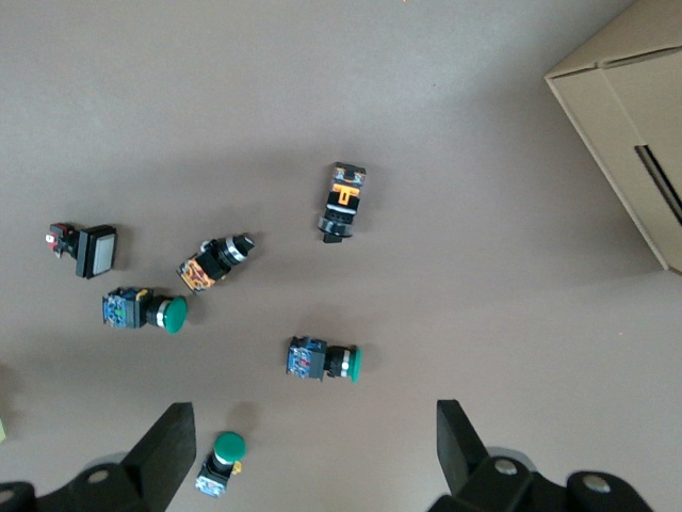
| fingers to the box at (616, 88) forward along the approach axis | 14.5 cm |
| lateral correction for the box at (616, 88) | Right |
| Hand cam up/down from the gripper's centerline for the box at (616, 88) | Up |
